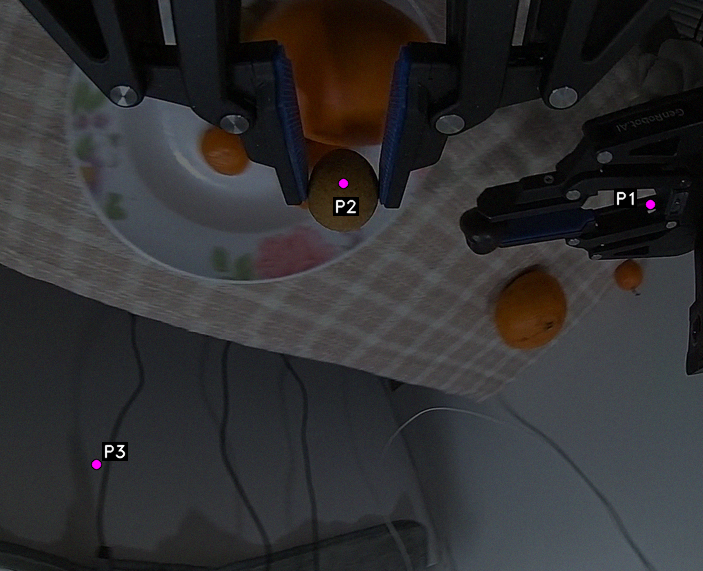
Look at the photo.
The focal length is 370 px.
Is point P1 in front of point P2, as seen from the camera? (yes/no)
No.
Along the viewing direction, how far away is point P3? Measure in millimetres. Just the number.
270
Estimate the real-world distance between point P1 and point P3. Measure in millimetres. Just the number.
481
